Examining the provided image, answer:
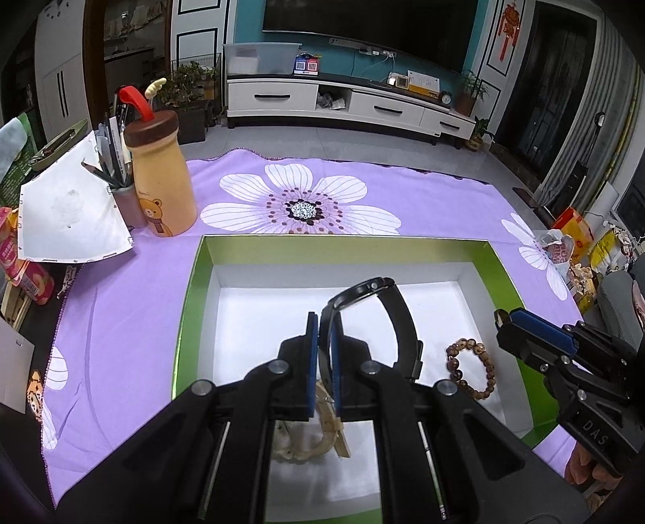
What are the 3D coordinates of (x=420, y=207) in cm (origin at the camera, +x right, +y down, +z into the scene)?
(15.7, -7.6, 37.1)

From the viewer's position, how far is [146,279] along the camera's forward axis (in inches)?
8.53

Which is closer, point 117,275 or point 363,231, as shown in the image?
point 117,275

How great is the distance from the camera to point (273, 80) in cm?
128.2

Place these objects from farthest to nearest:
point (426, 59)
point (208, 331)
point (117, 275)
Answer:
1. point (426, 59)
2. point (117, 275)
3. point (208, 331)

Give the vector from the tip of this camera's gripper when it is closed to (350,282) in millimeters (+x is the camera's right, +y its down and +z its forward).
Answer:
(28, -8, 111)

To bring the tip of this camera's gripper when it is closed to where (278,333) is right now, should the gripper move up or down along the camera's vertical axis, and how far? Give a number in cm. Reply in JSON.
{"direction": "down", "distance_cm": 3.4}

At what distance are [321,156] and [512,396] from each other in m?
1.422

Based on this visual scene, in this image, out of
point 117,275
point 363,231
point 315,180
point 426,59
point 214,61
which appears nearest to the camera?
point 117,275

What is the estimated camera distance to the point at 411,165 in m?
1.499

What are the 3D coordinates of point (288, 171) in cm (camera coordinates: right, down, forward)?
(-5.5, -13.6, 38.3)

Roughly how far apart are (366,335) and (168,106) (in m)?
1.878

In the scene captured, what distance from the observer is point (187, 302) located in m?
0.137

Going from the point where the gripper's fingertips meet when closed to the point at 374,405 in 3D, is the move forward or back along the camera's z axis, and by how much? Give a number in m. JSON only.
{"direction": "back", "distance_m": 0.067}

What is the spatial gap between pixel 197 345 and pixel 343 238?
13.6 centimetres

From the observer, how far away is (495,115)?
6.139 feet

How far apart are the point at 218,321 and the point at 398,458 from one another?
0.649 feet

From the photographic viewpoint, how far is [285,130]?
1.563 m

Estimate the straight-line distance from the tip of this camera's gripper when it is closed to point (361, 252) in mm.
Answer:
94

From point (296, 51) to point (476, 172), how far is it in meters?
1.646

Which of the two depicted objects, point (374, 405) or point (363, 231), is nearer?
point (374, 405)

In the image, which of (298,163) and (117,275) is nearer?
(117,275)

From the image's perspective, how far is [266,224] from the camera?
29.5 centimetres

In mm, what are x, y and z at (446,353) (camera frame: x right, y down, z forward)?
(124, 98, 211)

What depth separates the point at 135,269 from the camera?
0.726 ft

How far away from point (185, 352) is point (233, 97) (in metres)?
1.697

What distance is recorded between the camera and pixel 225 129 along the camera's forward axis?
1494 millimetres
